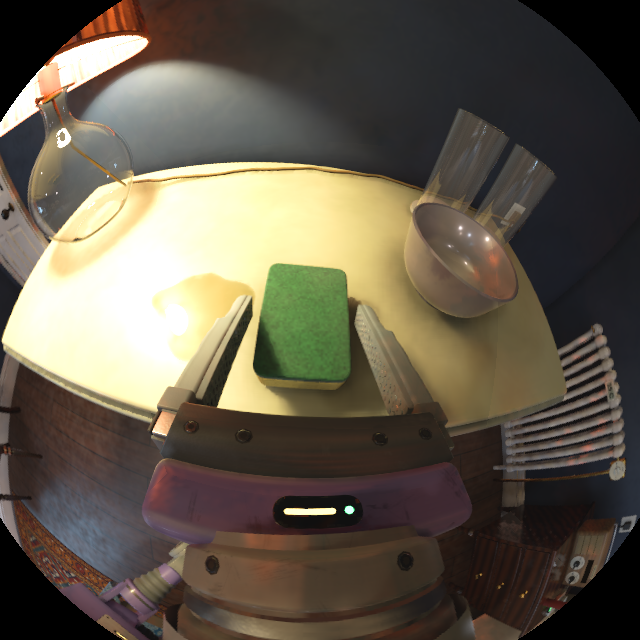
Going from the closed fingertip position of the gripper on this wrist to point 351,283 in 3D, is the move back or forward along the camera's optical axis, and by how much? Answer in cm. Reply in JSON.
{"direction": "forward", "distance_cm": 5.4}

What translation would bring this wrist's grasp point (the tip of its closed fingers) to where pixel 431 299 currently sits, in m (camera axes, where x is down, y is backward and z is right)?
(-0.011, -0.021, 0.113)

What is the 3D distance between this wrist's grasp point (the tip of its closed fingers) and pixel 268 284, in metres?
0.04

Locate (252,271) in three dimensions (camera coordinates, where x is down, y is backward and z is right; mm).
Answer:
(-48, -213, -67)

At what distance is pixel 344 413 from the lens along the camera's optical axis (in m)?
0.16

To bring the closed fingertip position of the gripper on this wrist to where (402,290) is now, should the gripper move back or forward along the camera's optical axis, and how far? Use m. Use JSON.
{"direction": "forward", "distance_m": 0.060}

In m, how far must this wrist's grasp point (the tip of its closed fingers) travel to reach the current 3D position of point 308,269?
0.04

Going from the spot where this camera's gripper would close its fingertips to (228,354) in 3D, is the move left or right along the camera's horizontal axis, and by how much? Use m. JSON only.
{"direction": "left", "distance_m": 0.034}

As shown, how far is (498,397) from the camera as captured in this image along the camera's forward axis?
7.10 inches

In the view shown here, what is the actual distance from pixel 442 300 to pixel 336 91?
0.38 meters

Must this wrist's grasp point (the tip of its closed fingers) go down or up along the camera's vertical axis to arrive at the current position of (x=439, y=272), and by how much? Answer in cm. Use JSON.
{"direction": "up", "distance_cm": 3.0}

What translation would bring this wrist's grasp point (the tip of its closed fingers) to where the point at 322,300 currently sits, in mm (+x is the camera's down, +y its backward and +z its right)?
(-7, -1, 13)

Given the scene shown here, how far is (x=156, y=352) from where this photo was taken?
160 mm

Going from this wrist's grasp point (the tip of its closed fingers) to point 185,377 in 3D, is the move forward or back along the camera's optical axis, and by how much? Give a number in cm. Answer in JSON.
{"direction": "back", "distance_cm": 9.0}

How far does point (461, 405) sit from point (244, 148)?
1.723ft

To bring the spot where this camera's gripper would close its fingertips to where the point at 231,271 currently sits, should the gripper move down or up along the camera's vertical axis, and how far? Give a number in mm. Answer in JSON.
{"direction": "up", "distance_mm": 41}

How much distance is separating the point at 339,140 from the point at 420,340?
0.38 meters

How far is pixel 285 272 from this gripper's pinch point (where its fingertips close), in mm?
36

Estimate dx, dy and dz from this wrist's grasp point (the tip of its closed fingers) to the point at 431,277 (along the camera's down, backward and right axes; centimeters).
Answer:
(-2.8, -0.3, 10.4)

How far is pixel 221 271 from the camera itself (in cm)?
20.9
